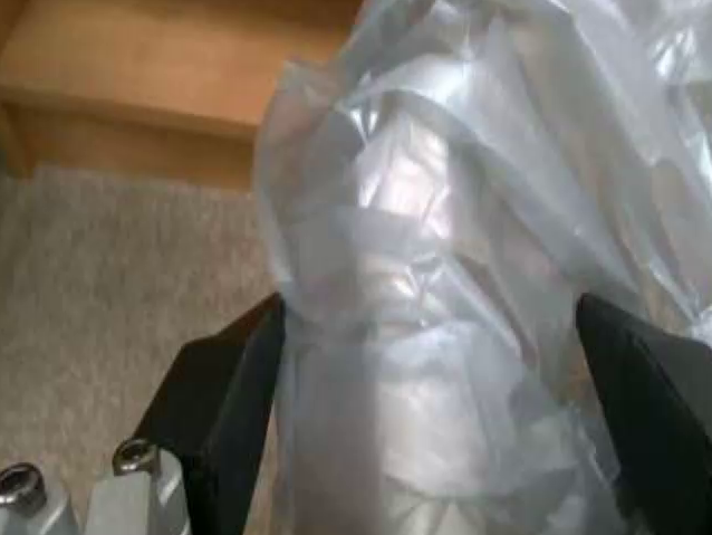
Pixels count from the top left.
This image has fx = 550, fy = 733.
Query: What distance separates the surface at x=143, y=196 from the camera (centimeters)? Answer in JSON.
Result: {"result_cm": 43.5}
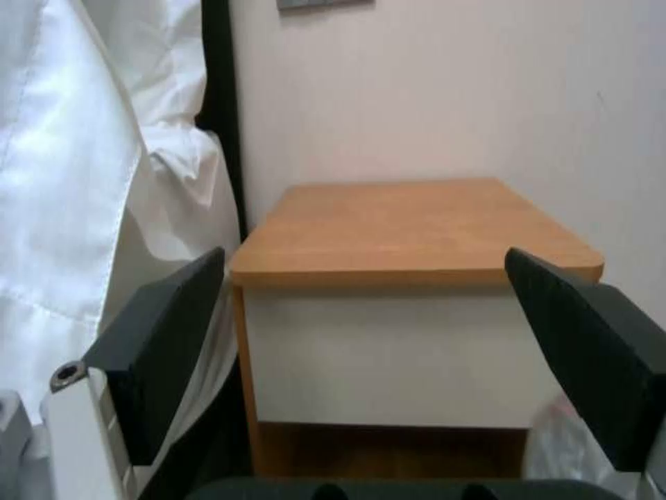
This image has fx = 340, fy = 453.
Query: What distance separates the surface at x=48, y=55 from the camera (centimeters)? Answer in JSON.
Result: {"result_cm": 11.3}
